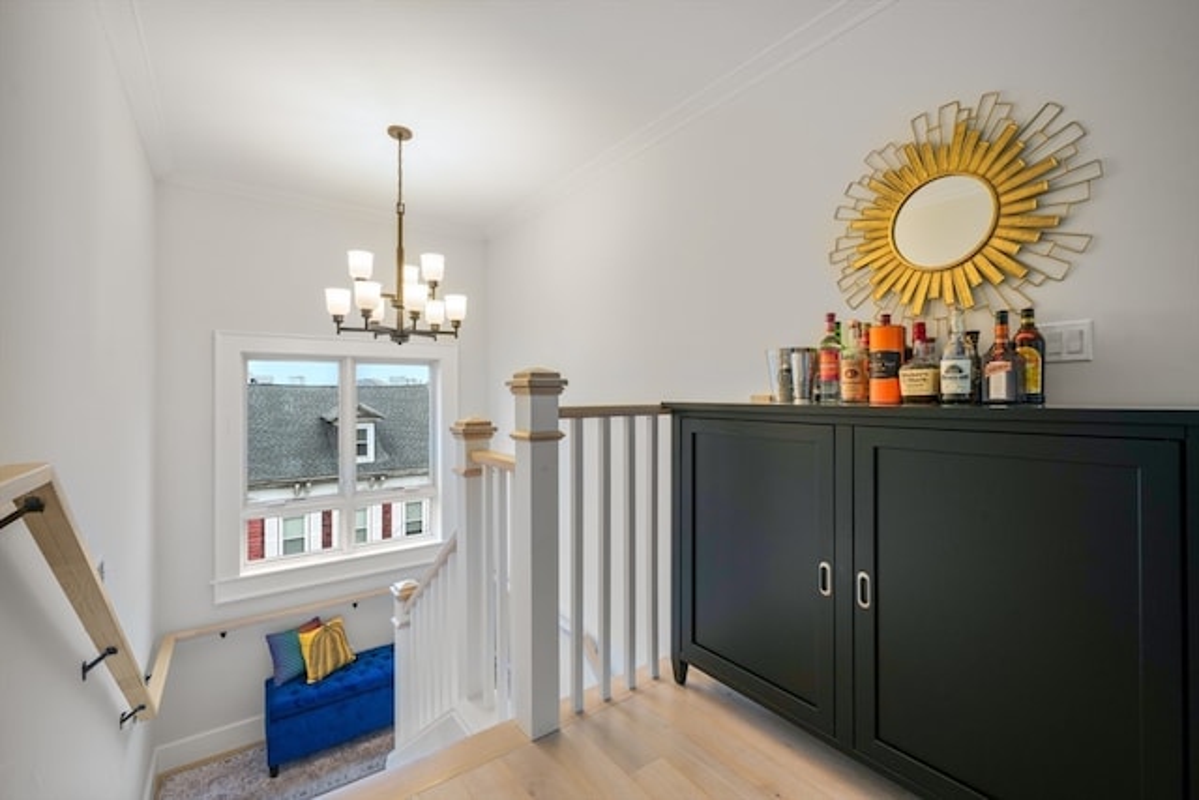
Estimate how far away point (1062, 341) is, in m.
1.461
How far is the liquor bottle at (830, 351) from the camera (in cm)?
172.2
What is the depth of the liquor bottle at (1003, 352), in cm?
136.1
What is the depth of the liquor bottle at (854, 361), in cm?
166.1
